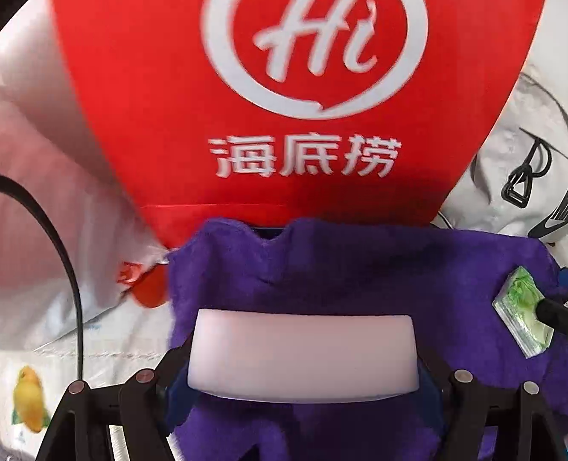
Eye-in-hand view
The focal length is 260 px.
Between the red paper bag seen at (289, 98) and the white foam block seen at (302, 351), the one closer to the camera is the white foam block.
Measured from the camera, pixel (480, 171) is 16.9 centimeters away.
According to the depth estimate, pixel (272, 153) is 12.7 centimeters from the camera.
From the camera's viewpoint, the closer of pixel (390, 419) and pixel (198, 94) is pixel (198, 94).
